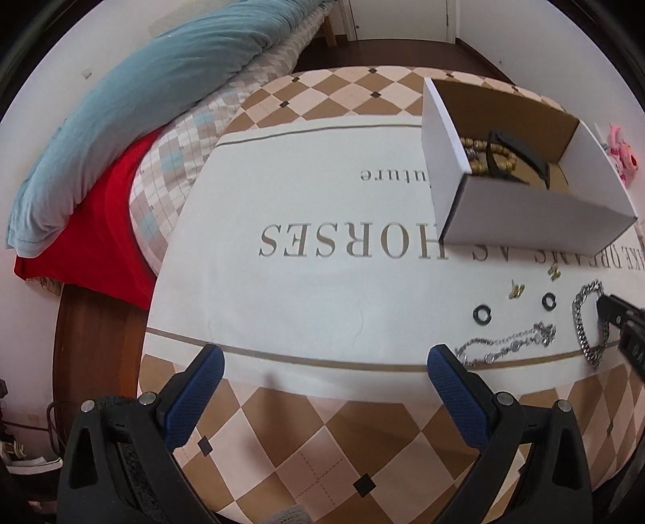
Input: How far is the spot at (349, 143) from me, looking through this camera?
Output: 21.7 cm.
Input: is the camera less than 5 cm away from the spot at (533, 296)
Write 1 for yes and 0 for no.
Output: 0
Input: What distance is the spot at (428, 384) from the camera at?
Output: 13.2 cm.
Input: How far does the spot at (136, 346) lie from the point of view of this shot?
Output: 70.3 cm.
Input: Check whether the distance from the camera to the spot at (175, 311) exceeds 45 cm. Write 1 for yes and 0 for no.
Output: 0
